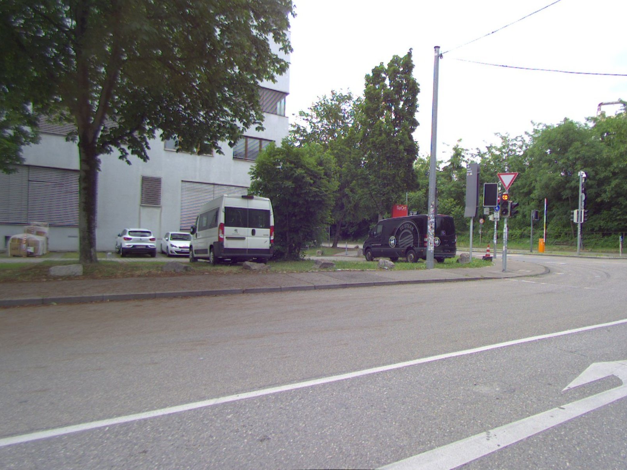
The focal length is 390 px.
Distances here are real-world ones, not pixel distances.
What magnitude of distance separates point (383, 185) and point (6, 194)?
2271cm

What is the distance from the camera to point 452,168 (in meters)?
57.5

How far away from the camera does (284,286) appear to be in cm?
1028

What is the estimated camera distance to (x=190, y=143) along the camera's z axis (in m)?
15.8

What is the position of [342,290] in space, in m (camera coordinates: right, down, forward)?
(0.77, 1.39, 9.97)

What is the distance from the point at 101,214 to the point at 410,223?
781 inches

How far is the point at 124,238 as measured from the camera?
72.4 ft

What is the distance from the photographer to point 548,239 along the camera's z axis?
129 ft

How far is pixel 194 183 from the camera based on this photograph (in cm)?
2866

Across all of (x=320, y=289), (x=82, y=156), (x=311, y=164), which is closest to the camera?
(x=320, y=289)

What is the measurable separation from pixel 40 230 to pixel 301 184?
1601 cm

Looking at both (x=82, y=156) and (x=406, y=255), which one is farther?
(x=406, y=255)

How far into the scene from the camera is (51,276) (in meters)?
10.2

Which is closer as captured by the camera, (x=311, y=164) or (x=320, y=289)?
(x=320, y=289)

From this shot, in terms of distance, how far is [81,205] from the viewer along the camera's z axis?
1179 cm

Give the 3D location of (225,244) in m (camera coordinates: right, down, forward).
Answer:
(-2.99, 0.32, 13.50)

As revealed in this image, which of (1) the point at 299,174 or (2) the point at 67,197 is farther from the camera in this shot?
(2) the point at 67,197

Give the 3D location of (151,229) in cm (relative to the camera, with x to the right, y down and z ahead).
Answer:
(-1109, -37, 2733)

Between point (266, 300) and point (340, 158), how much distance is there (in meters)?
21.3

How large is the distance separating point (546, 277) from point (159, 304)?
1289cm

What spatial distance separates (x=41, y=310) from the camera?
7093 millimetres

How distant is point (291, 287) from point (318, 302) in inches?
86.7

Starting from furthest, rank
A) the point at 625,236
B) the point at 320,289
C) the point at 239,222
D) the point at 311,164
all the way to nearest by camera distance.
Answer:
the point at 625,236 > the point at 311,164 > the point at 239,222 > the point at 320,289
